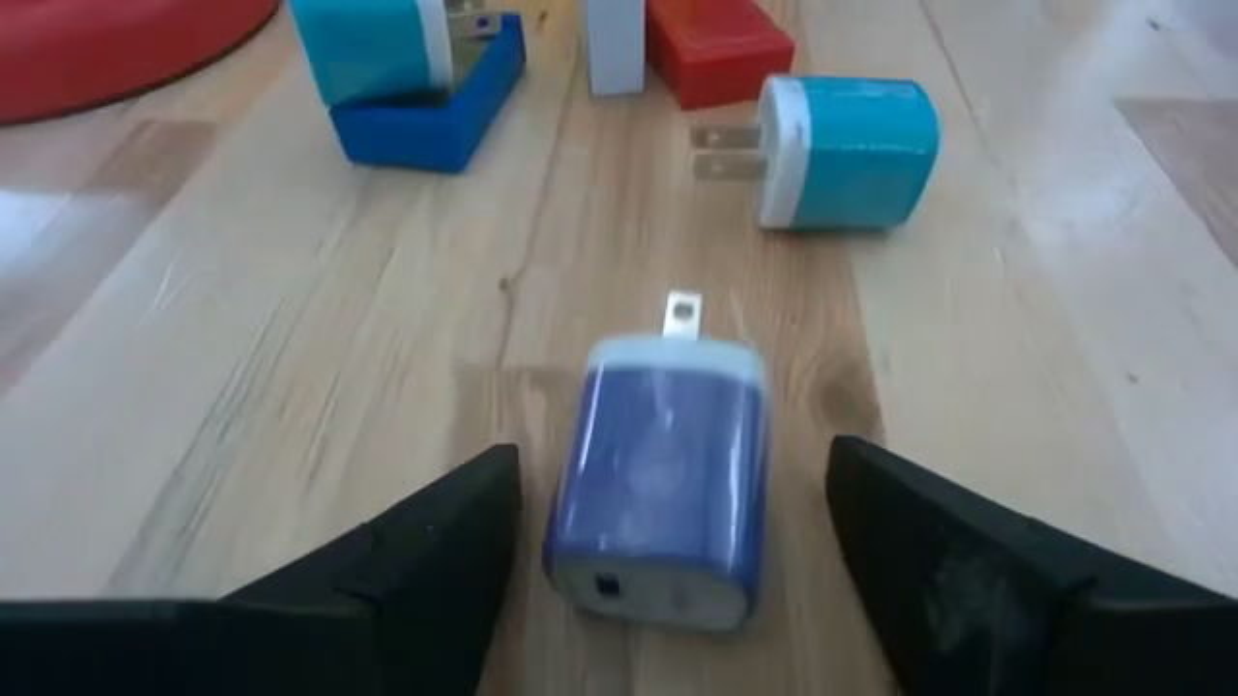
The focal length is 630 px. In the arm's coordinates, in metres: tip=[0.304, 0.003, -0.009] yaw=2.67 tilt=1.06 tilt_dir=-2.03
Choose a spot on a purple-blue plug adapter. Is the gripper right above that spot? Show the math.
Purple-blue plug adapter: pixel (658, 474)
Where the gripper would land: (681, 463)
Gap right in the image ≈ -0.005 m
Gap up in the image ≈ -0.016 m
Image right, in the arm's axes = (cos(yaw), sin(yaw)) = (cos(2.67), sin(2.67)) = (-0.891, 0.454)
Image up, in the arm's axes = (-sin(yaw), cos(yaw)) = (-0.454, -0.891)
Move = gap right × image right + gap up × image up = -0.005 × (-0.891, 0.454) + (-0.016) × (-0.454, -0.891) = (0.012, 0.012) m
Target = tip + move = (0.304, 0.003) + (0.012, 0.012) = (0.316, 0.015) m
Distance to move = √(0.012² + 0.012²) = 0.017 m
Lined up (within 0.02 m)? 0.017 < 0.02, so yes
